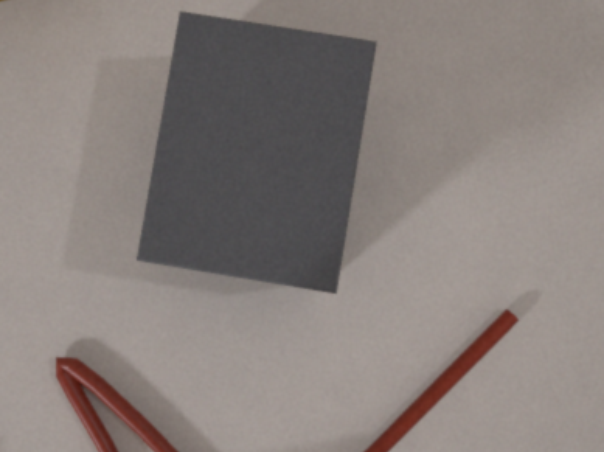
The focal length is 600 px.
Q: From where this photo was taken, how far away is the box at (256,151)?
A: About 6.5 inches.
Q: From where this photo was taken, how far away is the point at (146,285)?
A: About 8.2 inches.
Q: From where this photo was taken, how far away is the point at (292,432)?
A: About 8.2 inches.
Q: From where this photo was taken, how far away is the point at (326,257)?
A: About 6.5 inches.
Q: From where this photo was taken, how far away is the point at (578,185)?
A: About 8.2 inches.
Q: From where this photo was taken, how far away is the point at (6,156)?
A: About 8.3 inches.
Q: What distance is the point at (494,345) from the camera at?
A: About 8.0 inches.
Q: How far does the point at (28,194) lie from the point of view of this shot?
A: About 8.3 inches.
